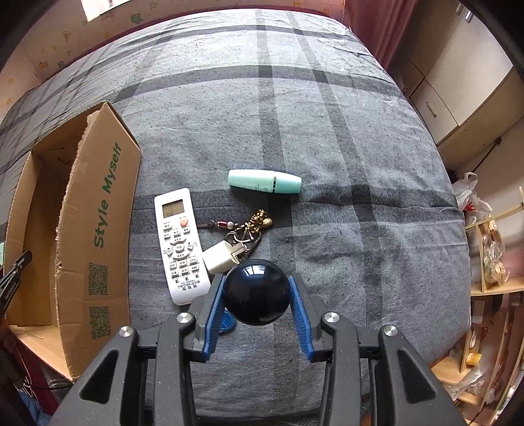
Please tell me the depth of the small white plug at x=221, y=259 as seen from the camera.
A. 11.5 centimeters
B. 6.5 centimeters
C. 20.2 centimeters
C.
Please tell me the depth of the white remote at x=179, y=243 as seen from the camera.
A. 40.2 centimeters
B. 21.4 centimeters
B.
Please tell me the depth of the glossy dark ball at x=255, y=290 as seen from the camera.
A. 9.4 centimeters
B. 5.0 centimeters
A.
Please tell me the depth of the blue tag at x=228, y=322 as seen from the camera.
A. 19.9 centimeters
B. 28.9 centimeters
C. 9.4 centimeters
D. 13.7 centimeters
A.
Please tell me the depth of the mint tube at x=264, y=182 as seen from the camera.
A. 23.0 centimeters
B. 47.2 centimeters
A.
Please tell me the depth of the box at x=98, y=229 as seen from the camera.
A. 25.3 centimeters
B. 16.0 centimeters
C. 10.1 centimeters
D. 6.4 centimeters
B.
